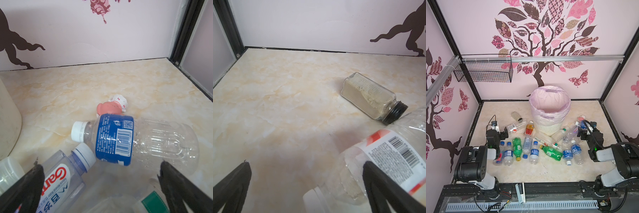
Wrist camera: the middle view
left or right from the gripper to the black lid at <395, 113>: right
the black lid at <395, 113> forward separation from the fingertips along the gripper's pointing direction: 10.0 cm
